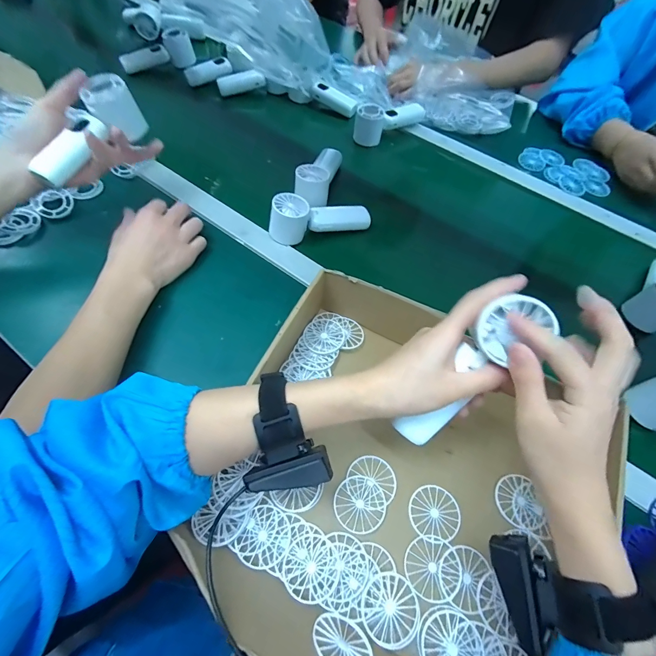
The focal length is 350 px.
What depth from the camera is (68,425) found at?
231 millimetres

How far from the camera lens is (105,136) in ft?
1.45

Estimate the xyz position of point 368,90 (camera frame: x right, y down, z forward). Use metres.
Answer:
(0.088, -0.514, 0.756)

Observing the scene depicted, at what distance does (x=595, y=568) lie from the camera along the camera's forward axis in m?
0.22

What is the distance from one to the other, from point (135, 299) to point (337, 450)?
0.973 feet

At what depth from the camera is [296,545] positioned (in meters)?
0.33

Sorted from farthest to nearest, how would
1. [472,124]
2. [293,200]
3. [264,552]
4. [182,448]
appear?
[472,124]
[293,200]
[264,552]
[182,448]

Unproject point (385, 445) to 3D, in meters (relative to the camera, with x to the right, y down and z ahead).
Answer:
(0.065, 0.132, 0.393)

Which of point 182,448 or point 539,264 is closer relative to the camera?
point 182,448

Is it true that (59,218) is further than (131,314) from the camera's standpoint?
Yes

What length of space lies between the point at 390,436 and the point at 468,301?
7.53 inches

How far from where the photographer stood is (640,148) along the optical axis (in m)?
0.63

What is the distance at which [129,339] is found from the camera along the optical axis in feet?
1.32

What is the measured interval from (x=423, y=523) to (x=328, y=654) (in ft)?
0.44

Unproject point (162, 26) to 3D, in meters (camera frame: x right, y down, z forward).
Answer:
(-0.402, -0.734, 0.850)

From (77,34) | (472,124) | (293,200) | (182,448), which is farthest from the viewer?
(77,34)

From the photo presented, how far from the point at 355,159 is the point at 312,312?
45.8 centimetres

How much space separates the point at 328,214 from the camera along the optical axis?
537mm

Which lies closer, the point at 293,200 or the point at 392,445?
the point at 392,445

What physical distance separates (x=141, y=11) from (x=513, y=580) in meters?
1.24

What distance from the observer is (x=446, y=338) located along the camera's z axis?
0.907 ft

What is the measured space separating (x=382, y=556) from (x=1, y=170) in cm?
60.3

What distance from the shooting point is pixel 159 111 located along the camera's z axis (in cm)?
80.9
